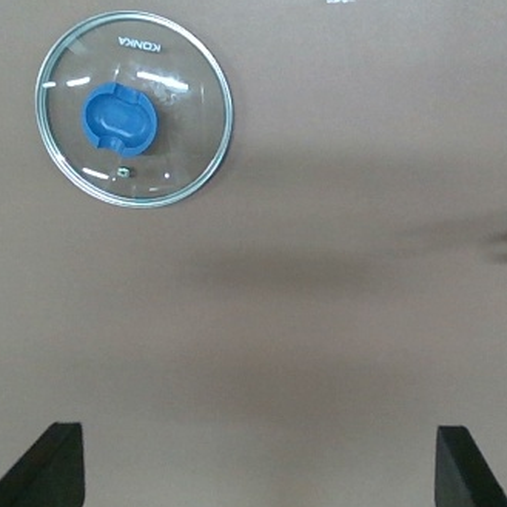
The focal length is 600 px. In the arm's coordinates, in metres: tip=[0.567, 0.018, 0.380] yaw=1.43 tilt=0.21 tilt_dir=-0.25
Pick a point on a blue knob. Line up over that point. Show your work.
Blue knob: pixel (119, 111)
Spot straight below the gripper: (297, 152)
Offset right in the image ~ -0.147 m
Offset up in the image ~ 0.044 m
Image right, in the arm's axes = (cos(yaw), sin(yaw)) = (cos(1.43), sin(1.43)) = (0.140, 0.990)
Image up, in the arm's axes = (-sin(yaw), cos(yaw)) = (-0.990, 0.140)
Move = offset right * image right + offset up * image up = -0.147 * (0.140, 0.990) + 0.044 * (-0.990, 0.140) = (-0.064, -0.139) m
Target = tip + move = (0.567, 0.018) + (-0.064, -0.139) = (0.503, -0.121) m
Length of the move = sqrt((-0.064)**2 + (-0.139)**2) = 0.153 m
Already lined up (within 0.02 m)? 0.153 >= 0.02, so no
